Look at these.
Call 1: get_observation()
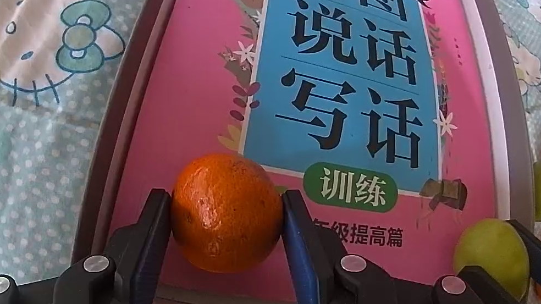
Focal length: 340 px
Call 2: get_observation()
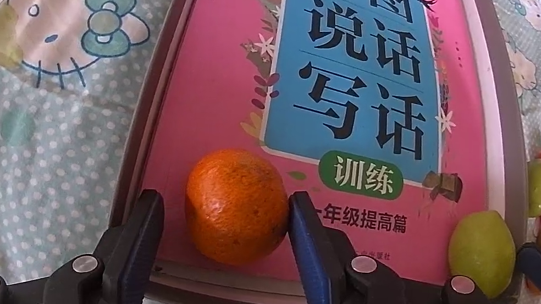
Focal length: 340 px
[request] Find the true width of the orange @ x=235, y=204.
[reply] 3.4 centimetres
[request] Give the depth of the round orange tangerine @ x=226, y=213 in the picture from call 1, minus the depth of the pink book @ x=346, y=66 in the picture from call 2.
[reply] -8.0 centimetres
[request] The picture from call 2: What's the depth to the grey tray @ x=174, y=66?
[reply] 16.1 centimetres
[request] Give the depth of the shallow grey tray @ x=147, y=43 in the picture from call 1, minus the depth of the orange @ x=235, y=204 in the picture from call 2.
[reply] 4.3 centimetres
